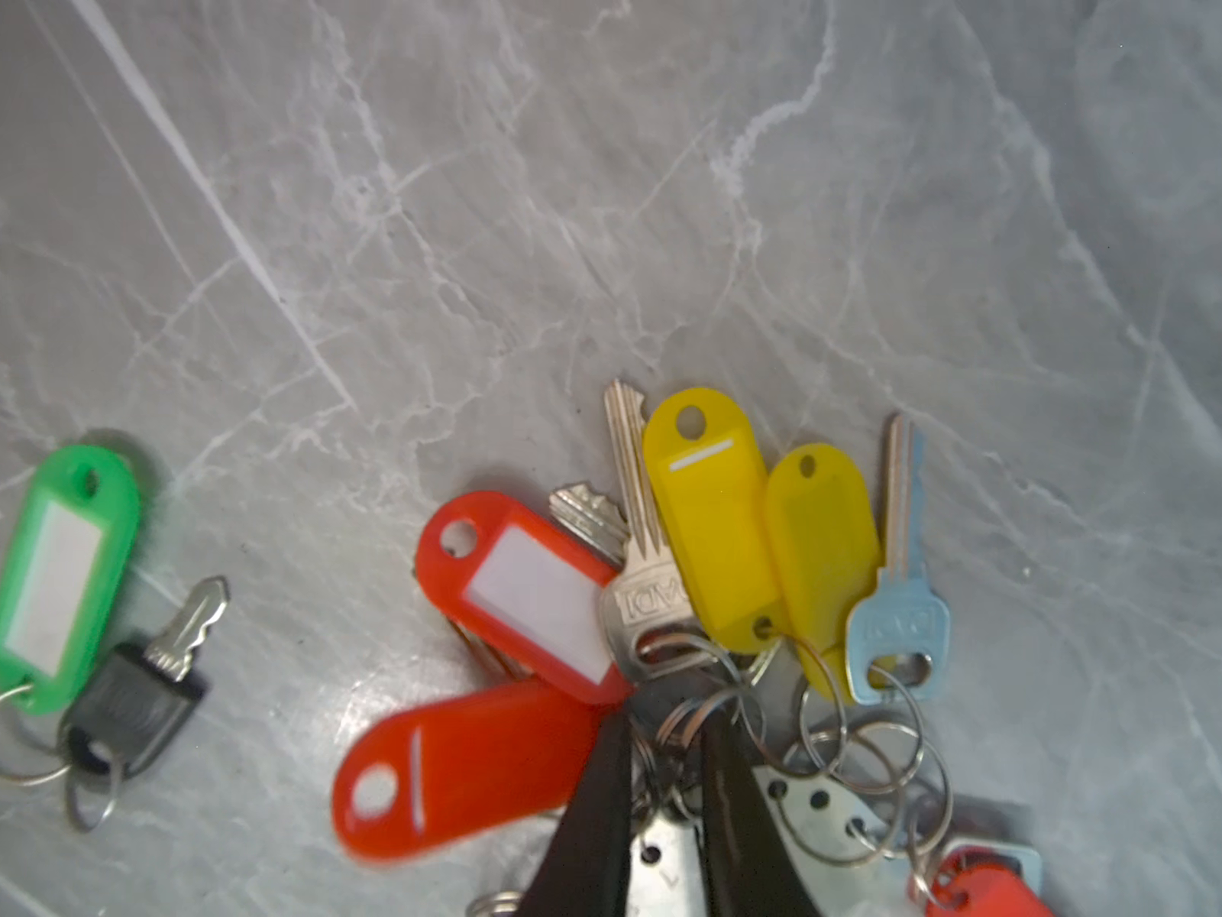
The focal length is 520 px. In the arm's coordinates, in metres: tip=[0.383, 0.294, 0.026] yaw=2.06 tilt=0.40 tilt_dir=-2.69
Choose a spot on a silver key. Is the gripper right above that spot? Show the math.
Silver key: at (650, 609)
Where the gripper would land: (659, 705)
Offset right in the picture ≈ -0.002 m
Offset up in the picture ≈ 0.019 m
Picture right, in the arm's axes = (cos(yaw), sin(yaw)) = (cos(2.06), sin(2.06)) = (-0.470, 0.883)
Picture up, in the arm's axes = (-sin(yaw), cos(yaw)) = (-0.883, -0.470)
Move = offset right · picture right + offset up · picture up = -0.002 · (-0.470, 0.883) + 0.019 · (-0.883, -0.470) = (-0.016, -0.011) m
New position = tip + move = (0.383, 0.294) + (-0.016, -0.011) = (0.367, 0.283) m
Length of the move = √((-0.016)² + (-0.011)²) = 0.019 m
Lined up (within 0.02 m)? 0.019 < 0.02, so yes
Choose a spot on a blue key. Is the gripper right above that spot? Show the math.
Blue key: at (898, 630)
Where the gripper would land: (659, 705)
Offset right in the picture ≈ 0.048 m
Offset up in the picture ≈ 0.014 m
Picture right, in the arm's axes = (cos(yaw), sin(yaw)) = (cos(2.06), sin(2.06)) = (-0.470, 0.883)
Picture up, in the arm's axes = (-sin(yaw), cos(yaw)) = (-0.883, -0.470)
Move = offset right · picture right + offset up · picture up = 0.048 · (-0.470, 0.883) + 0.014 · (-0.883, -0.470) = (-0.035, 0.036) m
New position = tip + move = (0.383, 0.294) + (-0.035, 0.036) = (0.348, 0.330) m
Length of the move = √((-0.035)² + 0.036²) = 0.050 m
Lined up (within 0.02 m)? 0.050 ≥ 0.02, so no
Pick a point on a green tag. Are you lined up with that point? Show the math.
Green tag: at (56, 580)
Where the gripper would land: (659, 705)
Offset right in the picture ≈ -0.112 m
Offset up in the picture ≈ 0.026 m
Picture right, in the arm's axes = (cos(yaw), sin(yaw)) = (cos(2.06), sin(2.06)) = (-0.470, 0.883)
Picture up, in the arm's axes = (-sin(yaw), cos(yaw)) = (-0.883, -0.470)
Move = offset right · picture right + offset up · picture up = -0.112 · (-0.470, 0.883) + 0.026 · (-0.883, -0.470) = (0.030, -0.111) m
New position = tip + move = (0.383, 0.294) + (0.030, -0.111) = (0.413, 0.183) m
Length of the move = √(0.030² + (-0.111)²) = 0.115 m
Lined up (within 0.02 m)? 0.115 ≥ 0.02, so no
